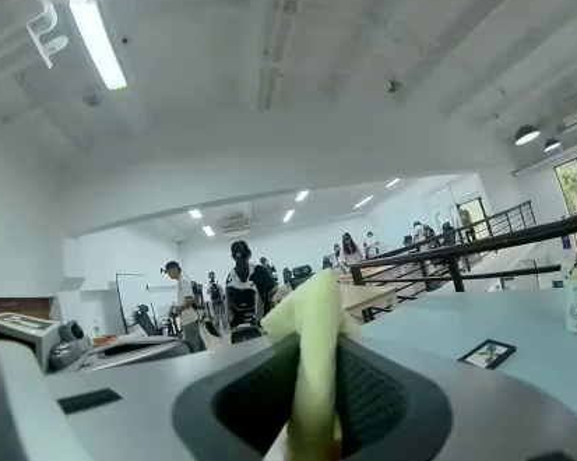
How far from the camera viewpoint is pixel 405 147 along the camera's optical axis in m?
3.171

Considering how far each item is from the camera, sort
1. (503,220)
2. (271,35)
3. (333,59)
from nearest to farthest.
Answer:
(271,35) < (333,59) < (503,220)

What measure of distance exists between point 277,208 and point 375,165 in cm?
283.8

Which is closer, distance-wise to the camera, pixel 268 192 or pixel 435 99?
pixel 268 192

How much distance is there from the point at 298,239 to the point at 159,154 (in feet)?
12.549

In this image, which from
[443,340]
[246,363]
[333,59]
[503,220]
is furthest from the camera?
[503,220]

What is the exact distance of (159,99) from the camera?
84.90 inches

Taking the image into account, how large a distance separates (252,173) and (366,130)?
200.1 centimetres

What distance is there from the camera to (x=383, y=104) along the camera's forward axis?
3.219m

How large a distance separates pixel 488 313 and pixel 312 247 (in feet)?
16.129

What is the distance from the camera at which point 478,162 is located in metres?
3.538

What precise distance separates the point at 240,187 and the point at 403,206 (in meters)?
4.377

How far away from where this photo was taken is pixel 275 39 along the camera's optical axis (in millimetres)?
1720

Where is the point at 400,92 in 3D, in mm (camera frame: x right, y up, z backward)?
(1915, 2461, -2962)

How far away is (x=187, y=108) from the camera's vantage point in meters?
2.440

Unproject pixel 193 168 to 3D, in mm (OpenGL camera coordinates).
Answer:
(-1184, 758, -2461)

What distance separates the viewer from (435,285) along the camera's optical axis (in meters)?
2.817

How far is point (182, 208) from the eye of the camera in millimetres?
2425

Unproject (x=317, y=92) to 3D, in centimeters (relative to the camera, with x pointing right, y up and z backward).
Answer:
(40.4, 211.3, -283.5)

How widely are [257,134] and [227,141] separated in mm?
417

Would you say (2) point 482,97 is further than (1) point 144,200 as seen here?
Yes

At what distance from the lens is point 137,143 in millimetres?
2387

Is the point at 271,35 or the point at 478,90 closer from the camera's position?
the point at 271,35
